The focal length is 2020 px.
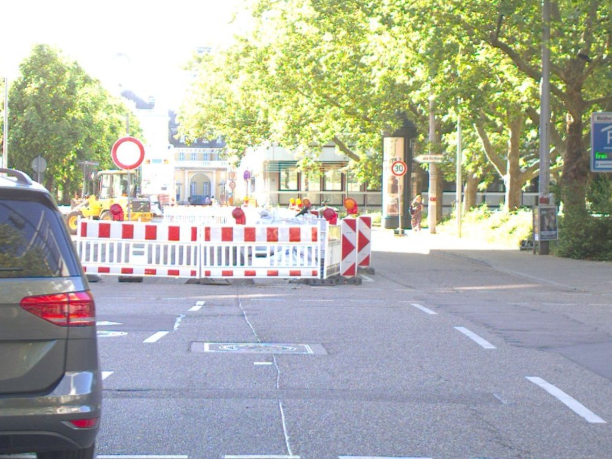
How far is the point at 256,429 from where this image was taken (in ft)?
42.0

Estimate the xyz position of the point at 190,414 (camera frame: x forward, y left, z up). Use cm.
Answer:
(1347, 77, -123)

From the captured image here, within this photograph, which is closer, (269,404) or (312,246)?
(269,404)

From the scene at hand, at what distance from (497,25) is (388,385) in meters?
37.8

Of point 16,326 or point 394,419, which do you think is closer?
point 16,326

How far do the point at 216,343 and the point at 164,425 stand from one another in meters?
6.61

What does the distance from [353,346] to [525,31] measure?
33.5m

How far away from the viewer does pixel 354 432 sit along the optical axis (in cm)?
1265

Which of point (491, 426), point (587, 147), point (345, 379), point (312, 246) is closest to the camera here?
point (491, 426)

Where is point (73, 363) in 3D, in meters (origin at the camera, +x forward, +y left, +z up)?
(9.43, 1.09, -0.62)

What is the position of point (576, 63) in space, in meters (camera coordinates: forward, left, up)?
(55.94, -7.47, 4.54)

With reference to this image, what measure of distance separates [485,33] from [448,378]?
4284cm

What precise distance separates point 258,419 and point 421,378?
123 inches

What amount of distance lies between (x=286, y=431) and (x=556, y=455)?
173cm

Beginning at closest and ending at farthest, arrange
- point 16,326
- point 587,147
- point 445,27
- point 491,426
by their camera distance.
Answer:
point 16,326 → point 491,426 → point 587,147 → point 445,27

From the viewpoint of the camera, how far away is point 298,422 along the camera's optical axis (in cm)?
1304

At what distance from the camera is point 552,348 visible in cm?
1949

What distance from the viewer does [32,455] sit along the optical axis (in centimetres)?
930

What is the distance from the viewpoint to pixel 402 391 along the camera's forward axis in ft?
49.6

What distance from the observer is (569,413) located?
13.9 meters

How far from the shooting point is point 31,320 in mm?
9293

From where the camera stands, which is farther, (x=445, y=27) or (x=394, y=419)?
(x=445, y=27)

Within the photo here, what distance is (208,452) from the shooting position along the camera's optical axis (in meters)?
11.6
